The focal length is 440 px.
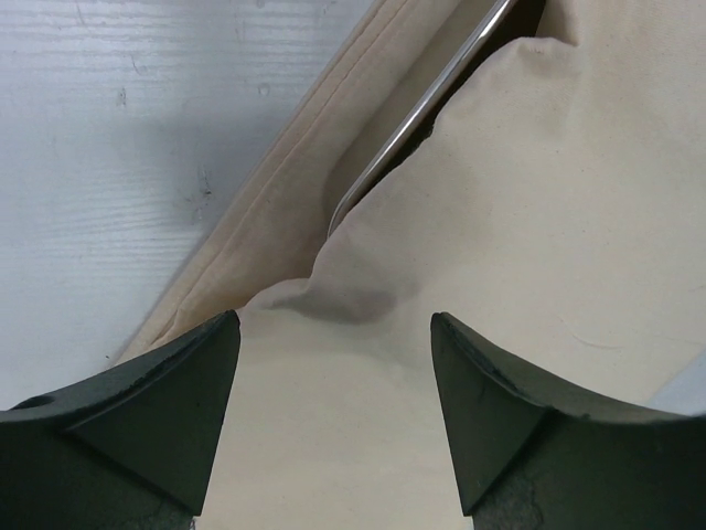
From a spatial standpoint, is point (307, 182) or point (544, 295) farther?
point (544, 295)

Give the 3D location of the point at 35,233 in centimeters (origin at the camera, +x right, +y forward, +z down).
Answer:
(-12.3, 16.8, -1.4)

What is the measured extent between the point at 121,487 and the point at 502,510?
6.9 cm

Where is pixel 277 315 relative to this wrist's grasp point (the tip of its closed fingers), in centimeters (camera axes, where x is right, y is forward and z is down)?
(-2.6, 3.5, 0.2)

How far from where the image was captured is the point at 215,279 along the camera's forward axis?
196 mm

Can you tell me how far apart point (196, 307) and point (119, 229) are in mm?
47

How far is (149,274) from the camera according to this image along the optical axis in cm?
18.8

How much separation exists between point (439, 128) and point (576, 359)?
0.171 meters

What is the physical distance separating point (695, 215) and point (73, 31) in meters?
0.275

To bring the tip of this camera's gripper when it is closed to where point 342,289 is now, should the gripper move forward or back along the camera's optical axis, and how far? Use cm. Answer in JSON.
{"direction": "forward", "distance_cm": 2.4}

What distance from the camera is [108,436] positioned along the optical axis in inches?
2.74

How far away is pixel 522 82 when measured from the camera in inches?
5.59

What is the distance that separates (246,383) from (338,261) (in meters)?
0.100

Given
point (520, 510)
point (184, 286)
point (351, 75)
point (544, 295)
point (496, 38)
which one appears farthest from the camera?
point (544, 295)

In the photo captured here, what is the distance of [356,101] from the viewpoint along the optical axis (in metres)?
0.177

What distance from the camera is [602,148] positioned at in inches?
7.09

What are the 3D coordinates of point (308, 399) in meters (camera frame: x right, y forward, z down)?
(-0.024, 0.242, 0.072)

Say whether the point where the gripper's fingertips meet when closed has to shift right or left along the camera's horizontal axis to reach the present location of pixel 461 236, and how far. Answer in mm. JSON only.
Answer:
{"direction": "right", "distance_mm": 50}

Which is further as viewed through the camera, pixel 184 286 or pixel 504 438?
pixel 184 286

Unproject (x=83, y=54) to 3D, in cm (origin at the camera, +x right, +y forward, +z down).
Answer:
(-9.1, 14.6, -7.3)

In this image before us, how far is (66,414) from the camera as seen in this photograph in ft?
0.209

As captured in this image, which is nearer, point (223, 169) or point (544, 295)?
point (223, 169)

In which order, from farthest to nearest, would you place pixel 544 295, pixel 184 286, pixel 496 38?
pixel 544 295
pixel 184 286
pixel 496 38

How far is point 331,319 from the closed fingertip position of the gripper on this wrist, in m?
0.045

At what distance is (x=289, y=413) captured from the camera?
0.806 ft

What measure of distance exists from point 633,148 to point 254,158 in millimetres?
161

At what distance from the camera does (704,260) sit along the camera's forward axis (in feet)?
0.744
